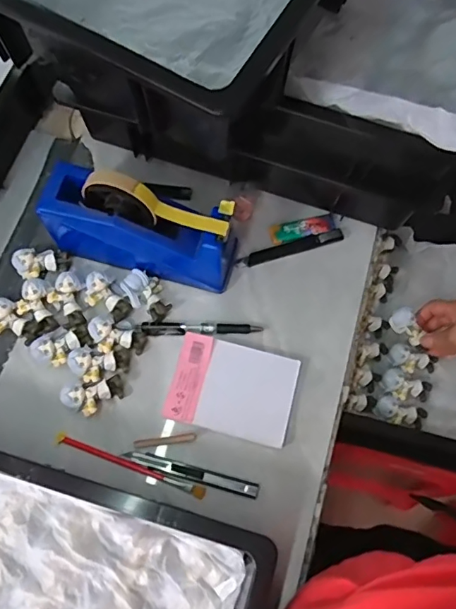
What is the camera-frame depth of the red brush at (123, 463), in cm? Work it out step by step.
Edge pixels: (58, 436), (205, 495)
Actual span across the line of sight ≈ 16.2 cm
Apparent span = √((205 − 58)² + (495 − 436)²) = 158 px
Focal length ≈ 490 px
Distance from the camera = focal length × actual span ÷ apparent span = 490 × 16.2 ÷ 158 = 50.2 cm
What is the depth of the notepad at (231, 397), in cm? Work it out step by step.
Edge pixels: (173, 375), (292, 407)
Actual span across the line of sight ≈ 13.4 cm
Apparent span = √((292 − 173)² + (407 − 375)²) = 123 px
Distance from the camera = focal length × actual span ÷ apparent span = 490 × 13.4 ÷ 123 = 53.4 cm
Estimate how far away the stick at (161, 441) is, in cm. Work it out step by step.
Edge pixels: (133, 445), (196, 436)
Actual span across the line of sight ≈ 6.6 cm
Apparent span = √((196 − 133)² + (445 − 436)²) = 64 px
Distance from the camera = focal length × actual span ÷ apparent span = 490 × 6.6 ÷ 64 = 50.5 cm
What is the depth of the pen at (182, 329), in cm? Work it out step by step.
Edge pixels: (118, 328), (264, 329)
Actual span across the line of sight ≈ 16.4 cm
Apparent span = √((264 − 118)² + (329 − 328)²) = 146 px
Distance from the camera = focal length × actual span ÷ apparent span = 490 × 16.4 ÷ 146 = 55.0 cm
